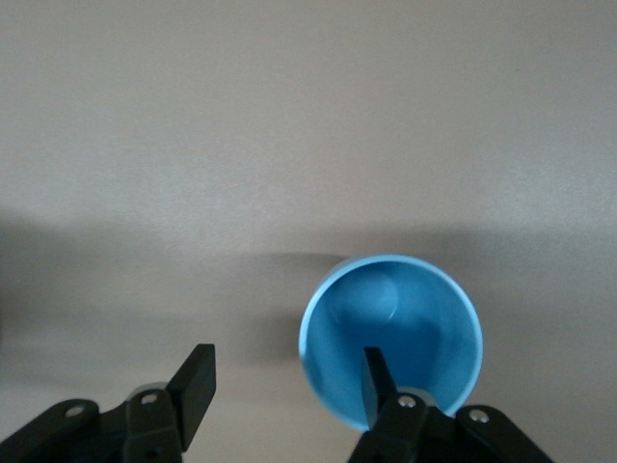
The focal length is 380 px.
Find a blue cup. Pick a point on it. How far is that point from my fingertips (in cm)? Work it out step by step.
Where the fingertips would meet: pixel (288, 376), depth ≈ 16.4 cm
Blue cup: pixel (392, 303), depth ≈ 26.3 cm
Ahead = object depth - fingertip depth = 26.3 - 16.4 = 9.9 cm
Right of the fingertips ≈ 6.8 cm
Down from the fingertips ≈ -1.5 cm
Total distance = sqrt(ahead^2 + right^2 + down^2) = sqrt(9.9^2 + 6.8^2 + (-1.5)^2) = 12.1 cm
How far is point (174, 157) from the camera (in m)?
0.26
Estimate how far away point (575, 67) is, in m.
0.26
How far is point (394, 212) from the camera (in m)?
0.26
